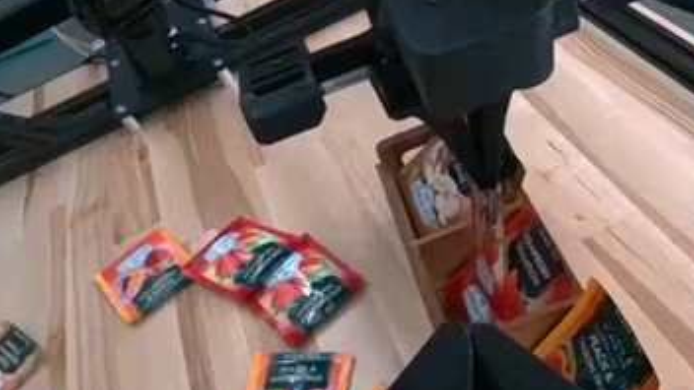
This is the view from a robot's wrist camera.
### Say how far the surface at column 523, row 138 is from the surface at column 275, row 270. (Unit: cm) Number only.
20.7

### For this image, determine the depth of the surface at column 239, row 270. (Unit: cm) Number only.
46.8

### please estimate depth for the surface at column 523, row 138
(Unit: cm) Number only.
47.3

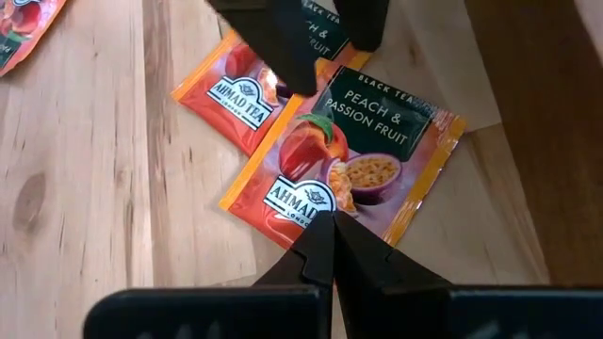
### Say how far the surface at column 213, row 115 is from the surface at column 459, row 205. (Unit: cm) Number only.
10.2

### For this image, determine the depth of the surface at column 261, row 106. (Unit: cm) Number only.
12.8

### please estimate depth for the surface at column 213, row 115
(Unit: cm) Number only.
13.0

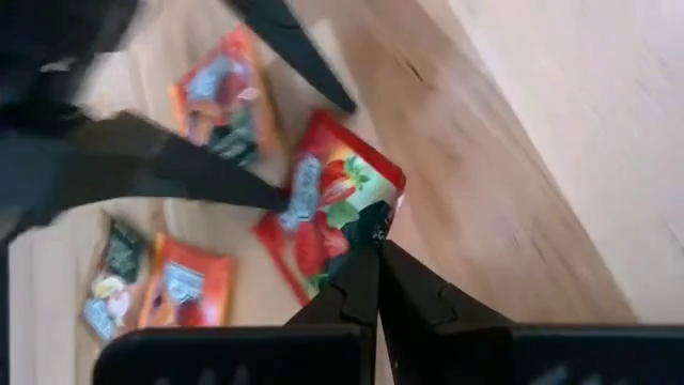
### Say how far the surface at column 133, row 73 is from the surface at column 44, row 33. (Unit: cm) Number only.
15.1

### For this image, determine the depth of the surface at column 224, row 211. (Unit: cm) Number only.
16.7

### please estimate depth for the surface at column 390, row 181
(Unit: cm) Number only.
12.5

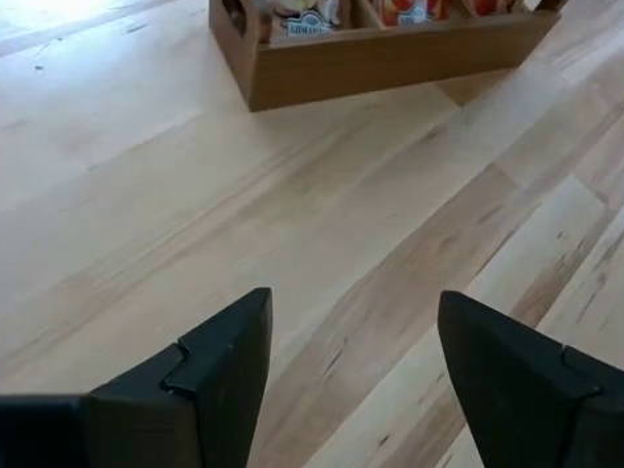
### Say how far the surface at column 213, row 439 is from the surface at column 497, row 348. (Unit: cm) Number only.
5.1

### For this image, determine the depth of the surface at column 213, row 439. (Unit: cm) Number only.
6.4

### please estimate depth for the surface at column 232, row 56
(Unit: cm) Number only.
26.3

